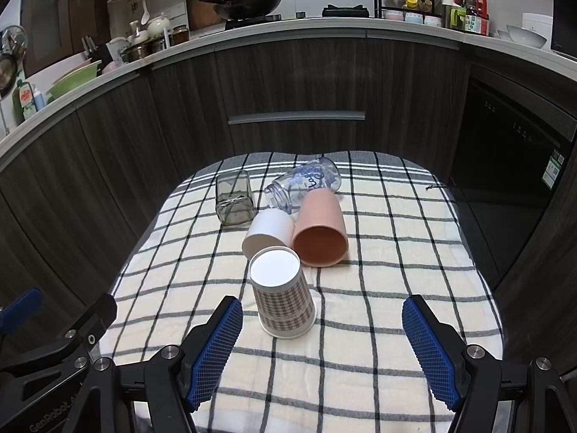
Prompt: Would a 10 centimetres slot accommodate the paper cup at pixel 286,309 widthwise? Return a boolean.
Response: true

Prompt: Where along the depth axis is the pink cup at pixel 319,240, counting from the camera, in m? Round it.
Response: ~0.37 metres

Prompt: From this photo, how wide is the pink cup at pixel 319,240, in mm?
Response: ~63 millimetres

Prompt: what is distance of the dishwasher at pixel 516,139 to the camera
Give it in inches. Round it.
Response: ~21 inches

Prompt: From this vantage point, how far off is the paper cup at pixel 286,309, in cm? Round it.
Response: ~25 centimetres

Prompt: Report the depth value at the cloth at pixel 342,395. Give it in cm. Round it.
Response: ~23 centimetres

